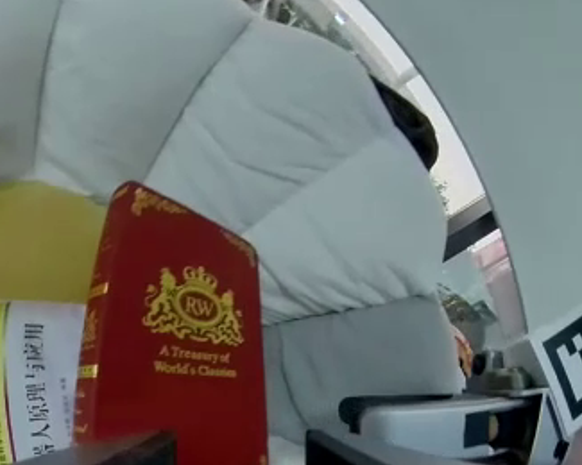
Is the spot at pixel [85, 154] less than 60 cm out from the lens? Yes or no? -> Yes.
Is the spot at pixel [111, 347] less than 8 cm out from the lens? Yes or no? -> No.
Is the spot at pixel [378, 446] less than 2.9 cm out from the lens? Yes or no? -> No.
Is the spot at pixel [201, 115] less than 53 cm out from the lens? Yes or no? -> Yes.
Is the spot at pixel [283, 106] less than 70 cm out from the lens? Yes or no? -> Yes.
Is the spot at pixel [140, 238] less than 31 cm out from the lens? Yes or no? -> Yes.
